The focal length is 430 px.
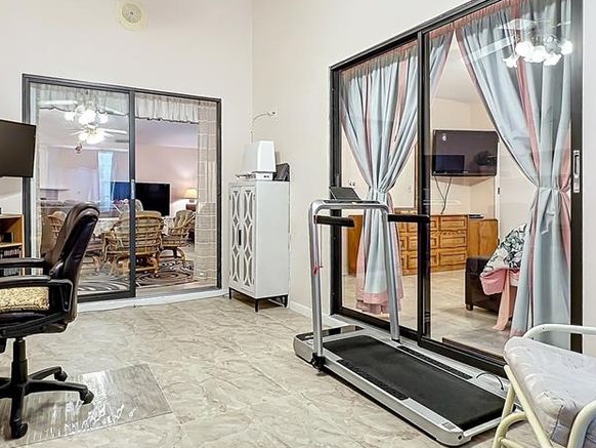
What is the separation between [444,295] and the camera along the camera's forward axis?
320cm

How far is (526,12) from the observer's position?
97.9 inches

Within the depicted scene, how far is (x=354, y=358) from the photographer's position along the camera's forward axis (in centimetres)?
276

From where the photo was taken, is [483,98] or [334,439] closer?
[334,439]

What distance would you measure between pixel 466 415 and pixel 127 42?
13.7 ft

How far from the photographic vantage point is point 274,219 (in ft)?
13.8

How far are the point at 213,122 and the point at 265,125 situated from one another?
1.99ft

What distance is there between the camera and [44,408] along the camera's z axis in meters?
2.20

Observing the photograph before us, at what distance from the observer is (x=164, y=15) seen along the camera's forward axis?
4.24 m

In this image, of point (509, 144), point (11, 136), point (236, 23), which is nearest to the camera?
point (509, 144)

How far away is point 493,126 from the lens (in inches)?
107

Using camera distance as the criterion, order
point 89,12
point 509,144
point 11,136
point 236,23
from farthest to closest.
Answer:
point 236,23, point 89,12, point 11,136, point 509,144

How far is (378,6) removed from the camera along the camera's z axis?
129 inches

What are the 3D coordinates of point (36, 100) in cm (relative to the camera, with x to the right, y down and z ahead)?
(-246, -116, 377)

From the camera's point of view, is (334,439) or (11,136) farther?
(11,136)

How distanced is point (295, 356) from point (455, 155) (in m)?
1.77

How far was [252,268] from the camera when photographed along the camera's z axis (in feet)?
13.8

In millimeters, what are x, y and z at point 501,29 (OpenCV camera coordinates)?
(1232, -1198, 2625)

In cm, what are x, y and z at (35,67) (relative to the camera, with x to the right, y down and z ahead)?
(-239, -143, 364)

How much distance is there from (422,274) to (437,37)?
5.48 feet

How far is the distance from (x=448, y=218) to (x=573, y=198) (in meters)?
0.87

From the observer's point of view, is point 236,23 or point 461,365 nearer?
point 461,365

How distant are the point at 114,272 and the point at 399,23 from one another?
3824 millimetres
